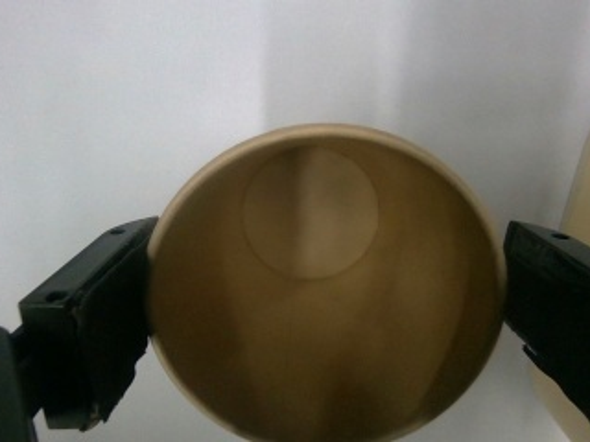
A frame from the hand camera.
depth to point column 397, row 142 (cm)	6
point column 426, row 417 depth estimate (cm)	8
more remote of point column 200, row 336 and point column 415, row 153	point column 200, row 336
deeper of point column 528, row 113 and point column 242, row 343	point column 528, row 113
distance camera to point column 443, row 424 (cm)	18
point column 426, row 417 to point column 415, row 153 straight line (cm)	5
